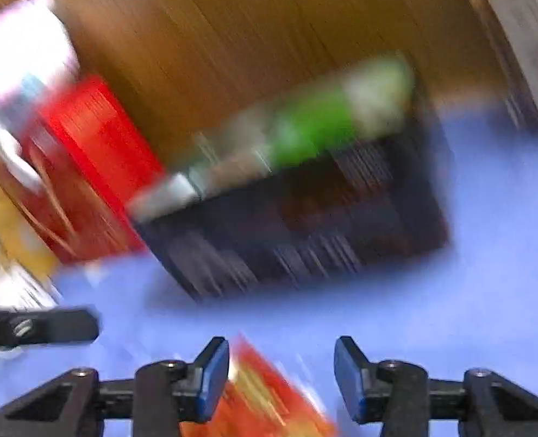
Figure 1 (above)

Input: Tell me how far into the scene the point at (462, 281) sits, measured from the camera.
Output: Roughly 18.2 cm.
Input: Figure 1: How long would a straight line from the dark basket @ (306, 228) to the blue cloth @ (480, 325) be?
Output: Roughly 11.0 cm.
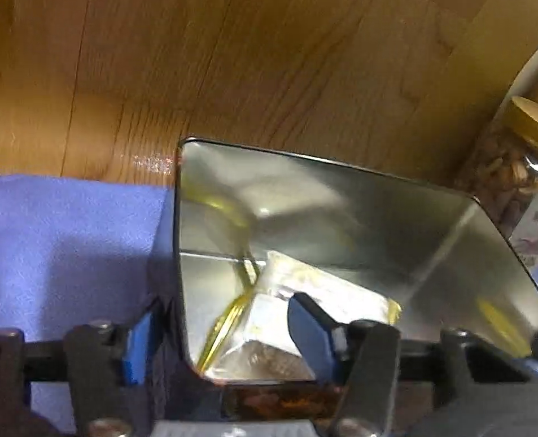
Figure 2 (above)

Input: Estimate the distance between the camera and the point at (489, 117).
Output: Roughly 34.5 cm.
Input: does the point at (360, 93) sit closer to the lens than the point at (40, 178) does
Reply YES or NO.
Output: NO.
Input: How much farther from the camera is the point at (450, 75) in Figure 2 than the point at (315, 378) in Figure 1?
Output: 11.7 cm.
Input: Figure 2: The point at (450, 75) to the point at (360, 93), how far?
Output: Roughly 8.1 cm.
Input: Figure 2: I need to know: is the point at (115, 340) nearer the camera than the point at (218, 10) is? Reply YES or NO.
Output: YES.
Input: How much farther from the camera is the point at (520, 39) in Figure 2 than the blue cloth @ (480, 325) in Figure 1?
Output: 13.1 cm.
